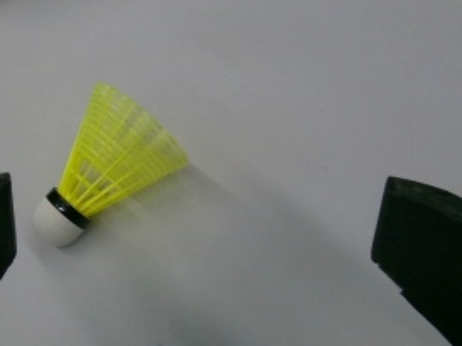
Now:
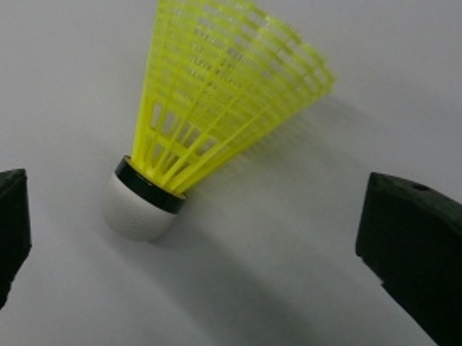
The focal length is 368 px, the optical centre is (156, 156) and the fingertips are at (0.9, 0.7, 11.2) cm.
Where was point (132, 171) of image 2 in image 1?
[57, 195]
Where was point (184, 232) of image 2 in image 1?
[88, 245]
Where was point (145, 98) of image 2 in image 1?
[74, 149]
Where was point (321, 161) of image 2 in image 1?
[189, 210]
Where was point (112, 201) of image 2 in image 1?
[41, 215]
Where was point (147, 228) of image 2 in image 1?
[63, 236]
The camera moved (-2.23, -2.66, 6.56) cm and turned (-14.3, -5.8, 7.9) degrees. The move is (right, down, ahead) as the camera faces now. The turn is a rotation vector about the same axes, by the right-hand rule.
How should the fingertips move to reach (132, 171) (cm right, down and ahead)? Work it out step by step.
Match in image 1: (57, 195)
Lens distortion: small
With the camera's turn undone = (57, 195) rotated by (14.3, 5.8, -7.9) degrees = (96, 114)
Disparity in y = 114 - 171 = -57 px
Pixels from centre = 114 - 156 = -42 px
Depth = (focal length * move down - pixels from centre * move ahead) / disparity = (368 * (-2.66) - (-42) * 6.56) / (-57) = (-978.88 - (-275.52)) / (-57) = -703.36 / (-57) = 12.3 cm
Right of the camera = (x - centre x) * depth / focal length = (132 - 156) * 12.3 / 368 = -0.8 cm
Down from the camera = (y - centre y) * depth / focal length = (171 - 156) * 12.3 / 368 = 0.5 cm
From the fingertips = (right, down, depth) - fingertips = (-0.8, 0.5, 12.3) - (0.9, 0.7, 11.2) = (-1.7, -0.2, 1.1) cm
Would closing now pinch that exact spot? maybe
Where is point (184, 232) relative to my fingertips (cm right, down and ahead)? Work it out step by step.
Match in image 1: (88, 245)
Lens distortion: small
With the camera's turn undone = (88, 245) rotated by (14.3, 5.8, -7.9) degrees = (134, 157)
Disparity in y = 157 - 232 = -75 px
Pixels from centre = 157 - 156 = 1 px
Depth = (focal length * move down - pixels from centre * move ahead) / disparity = (368 * (-2.66) - 1 * 6.56) / (-75) = (-978.88 - 6.56) / (-75) = -985.44 / (-75) = 13.1 cm
Right of the camera = (x - centre x) * depth / focal length = (184 - 156) * 13.1 / 368 = 1.0 cm
Down from the camera = (y - centre y) * depth / focal length = (232 - 156) * 13.1 / 368 = 2.7 cm
From the fingertips = (right, down, depth) - fingertips = (1.0, 2.7, 13.1) - (0.9, 0.7, 11.2) = (0.1, 2.0, 1.9) cm
Would closing now pinch that exact spot? no
